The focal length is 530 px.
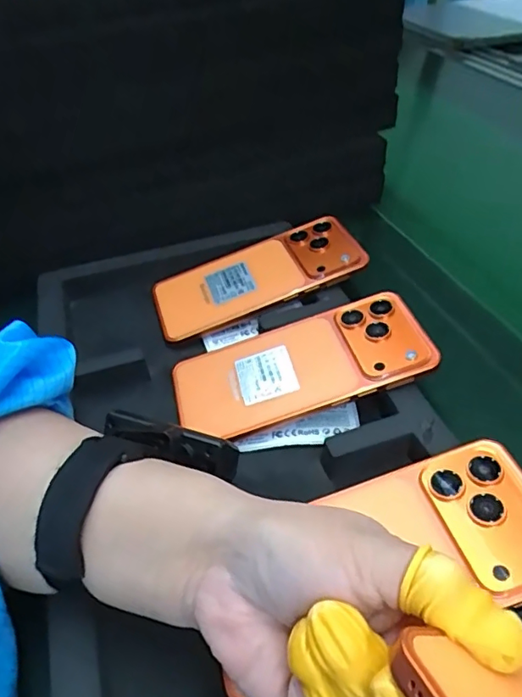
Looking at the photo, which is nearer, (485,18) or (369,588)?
(369,588)

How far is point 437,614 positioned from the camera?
0.478ft

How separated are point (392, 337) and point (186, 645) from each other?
0.690ft

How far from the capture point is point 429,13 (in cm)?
127.3

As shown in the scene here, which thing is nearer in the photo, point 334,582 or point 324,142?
point 334,582

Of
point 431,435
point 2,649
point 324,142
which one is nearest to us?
point 2,649

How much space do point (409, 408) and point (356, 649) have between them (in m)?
0.189

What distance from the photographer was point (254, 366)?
35.2 cm

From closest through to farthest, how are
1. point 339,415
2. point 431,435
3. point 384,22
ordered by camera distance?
point 431,435 < point 339,415 < point 384,22

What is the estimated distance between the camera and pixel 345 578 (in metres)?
0.157

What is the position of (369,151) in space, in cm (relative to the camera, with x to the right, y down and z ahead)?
(10.6, -19.2, 52.0)

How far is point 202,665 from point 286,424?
138 millimetres

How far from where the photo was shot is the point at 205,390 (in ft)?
1.137

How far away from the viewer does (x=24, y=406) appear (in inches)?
9.81

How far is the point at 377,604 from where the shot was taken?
15.7 cm

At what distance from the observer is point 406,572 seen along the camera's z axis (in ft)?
0.501

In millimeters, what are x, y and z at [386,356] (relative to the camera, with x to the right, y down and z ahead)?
(79, 5, 334)

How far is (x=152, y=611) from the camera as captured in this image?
0.660ft

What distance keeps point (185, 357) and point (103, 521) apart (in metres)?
0.189

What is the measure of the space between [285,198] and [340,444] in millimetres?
281

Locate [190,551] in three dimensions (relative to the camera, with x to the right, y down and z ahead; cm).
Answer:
(-2.5, 7.3, 19.1)

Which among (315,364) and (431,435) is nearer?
(431,435)

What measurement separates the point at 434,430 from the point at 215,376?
14.1 centimetres
